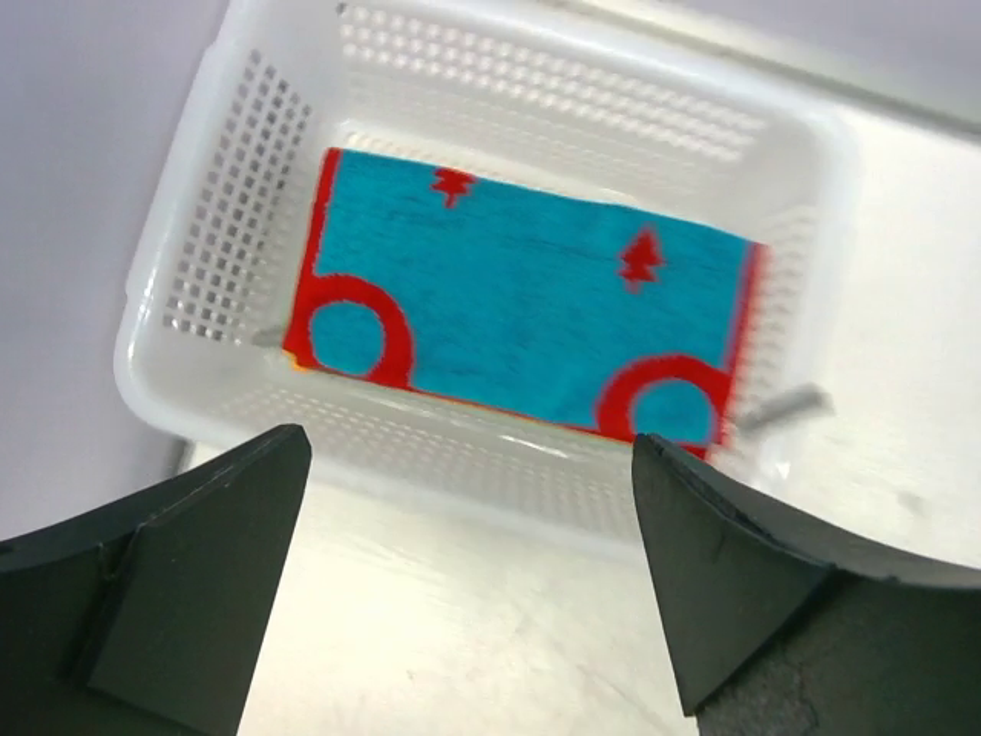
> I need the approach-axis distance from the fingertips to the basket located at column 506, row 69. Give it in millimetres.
289 millimetres
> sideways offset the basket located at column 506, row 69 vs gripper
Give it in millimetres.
Right by 12 millimetres
